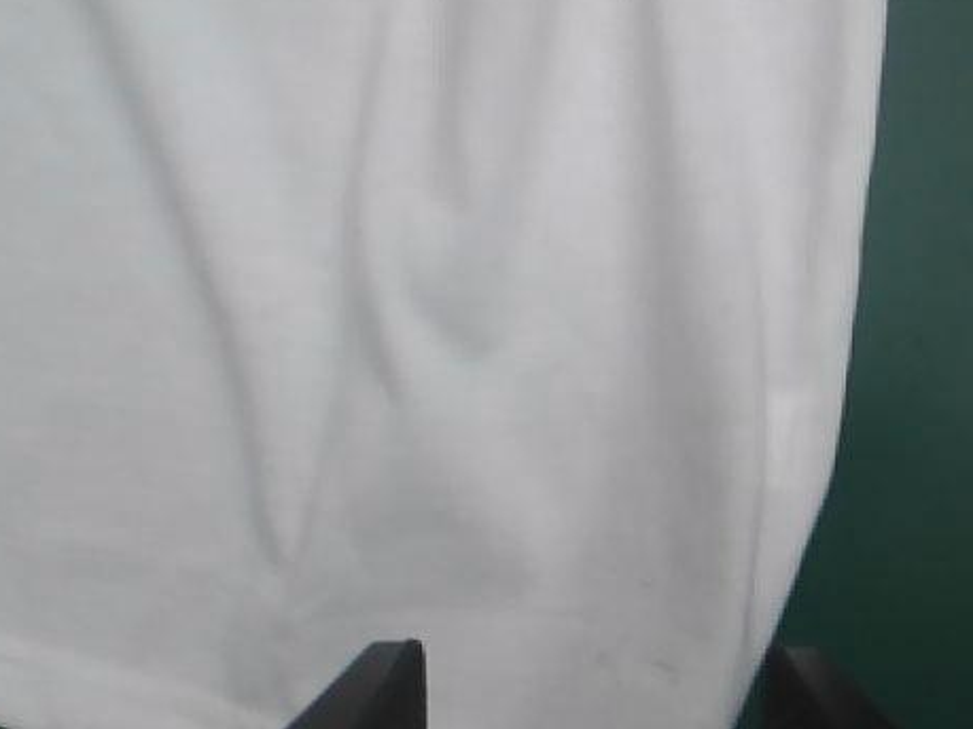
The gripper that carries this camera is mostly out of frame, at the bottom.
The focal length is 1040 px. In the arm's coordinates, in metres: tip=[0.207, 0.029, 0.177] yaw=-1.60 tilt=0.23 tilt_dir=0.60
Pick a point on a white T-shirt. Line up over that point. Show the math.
White T-shirt: pixel (355, 314)
Spot straight below the gripper: (649, 514)
Gap right in the image ≈ -0.061 m
Gap up in the image ≈ 0.040 m
Image right, in the arm's axes = (cos(yaw), sin(yaw)) = (cos(-1.60), sin(-1.60)) = (-0.029, -1.000)
Image up, in the arm's axes = (-sin(yaw), cos(yaw)) = (1.000, -0.029)
Move = gap right · image right + gap up · image up = -0.061 · (-0.029, -1.000) + 0.040 · (1.000, -0.029) = (0.042, 0.060) m
Goal = tip + move = (0.207, 0.029) + (0.042, 0.060) = (0.249, 0.089) m
Length of the move = √(0.042² + 0.060²) = 0.073 m
Already lined up (within 0.02 m)? 0.073 ≥ 0.02, so no
